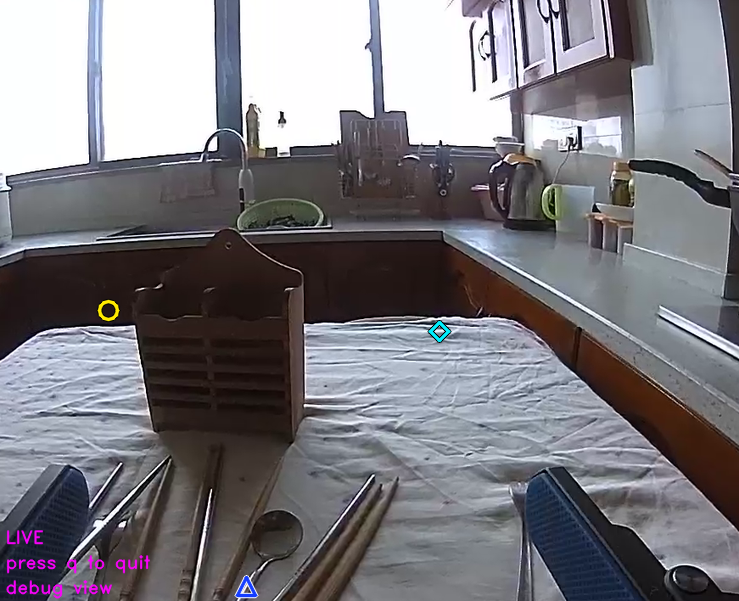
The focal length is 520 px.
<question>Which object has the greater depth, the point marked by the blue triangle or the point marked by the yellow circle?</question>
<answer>point marked by the yellow circle</answer>
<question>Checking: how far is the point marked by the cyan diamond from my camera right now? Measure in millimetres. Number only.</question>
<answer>765</answer>
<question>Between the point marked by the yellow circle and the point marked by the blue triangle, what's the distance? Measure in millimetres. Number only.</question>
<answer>1535</answer>
